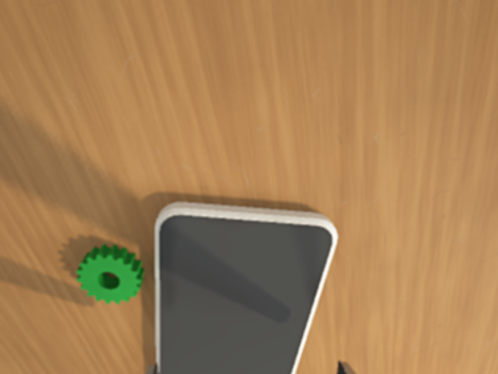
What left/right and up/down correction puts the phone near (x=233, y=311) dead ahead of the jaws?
6mm to the left, then 18mm up
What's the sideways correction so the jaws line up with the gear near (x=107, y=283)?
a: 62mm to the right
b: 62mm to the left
b: 62mm to the left
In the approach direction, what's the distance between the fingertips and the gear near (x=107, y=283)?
18mm
